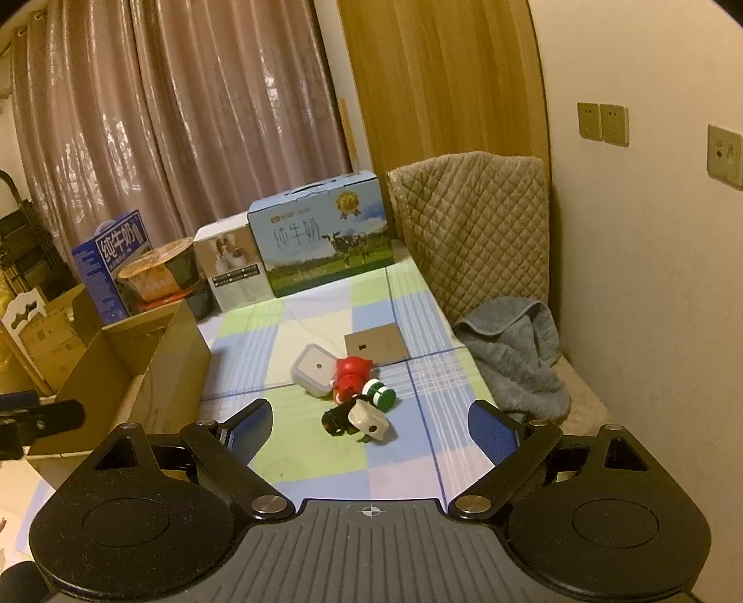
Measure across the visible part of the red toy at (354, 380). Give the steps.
Physical size ≈ 4.3 cm
Endpoints: (335, 379), (366, 381)
Size in the image = √((366 − 335)² + (381 − 379)²) = 31 px
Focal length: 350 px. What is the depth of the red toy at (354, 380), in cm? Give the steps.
Depth = focal length × physical size ÷ size in the image = 350 × 4.3 ÷ 31 = 48.5 cm
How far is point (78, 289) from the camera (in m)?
1.09
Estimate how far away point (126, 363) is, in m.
0.58
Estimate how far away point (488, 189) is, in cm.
78.3
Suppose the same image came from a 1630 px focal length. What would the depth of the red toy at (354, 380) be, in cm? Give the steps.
Depth = focal length × physical size ÷ size in the image = 1630 × 4.3 ÷ 31 = 226.1 cm
